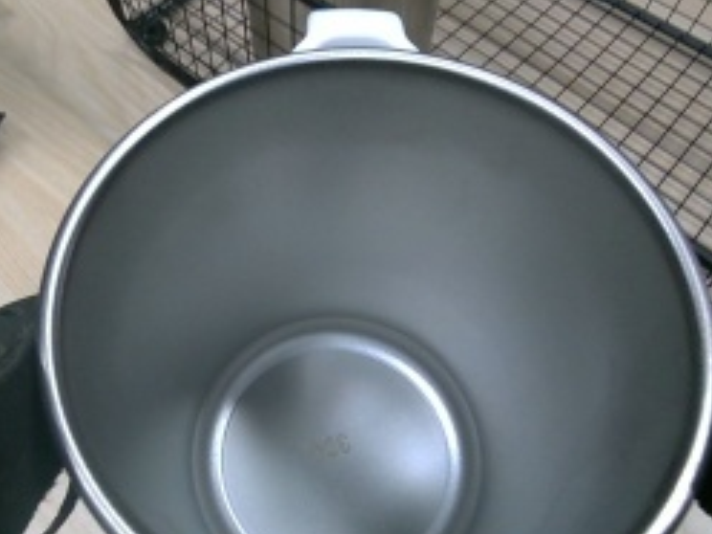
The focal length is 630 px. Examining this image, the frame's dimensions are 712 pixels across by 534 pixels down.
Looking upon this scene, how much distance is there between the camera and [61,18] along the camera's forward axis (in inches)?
13.48

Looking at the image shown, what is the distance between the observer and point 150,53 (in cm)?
32.6

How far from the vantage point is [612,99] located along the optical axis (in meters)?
0.330

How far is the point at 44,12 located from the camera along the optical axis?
1.129ft

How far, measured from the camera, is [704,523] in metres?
0.235

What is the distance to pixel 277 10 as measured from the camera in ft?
0.836

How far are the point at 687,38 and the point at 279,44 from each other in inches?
8.91

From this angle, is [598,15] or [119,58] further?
[598,15]

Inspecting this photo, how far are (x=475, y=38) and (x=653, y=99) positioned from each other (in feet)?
0.315

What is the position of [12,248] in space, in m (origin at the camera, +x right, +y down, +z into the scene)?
(-0.156, -0.009, 0.271)

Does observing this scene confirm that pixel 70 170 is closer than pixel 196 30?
Yes

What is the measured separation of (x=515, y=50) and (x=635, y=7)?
75mm

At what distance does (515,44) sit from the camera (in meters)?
0.347

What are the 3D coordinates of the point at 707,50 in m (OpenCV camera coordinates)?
(0.185, -0.115, 0.347)

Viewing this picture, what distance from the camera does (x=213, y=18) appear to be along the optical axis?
0.342m

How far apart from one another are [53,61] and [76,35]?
0.021 m

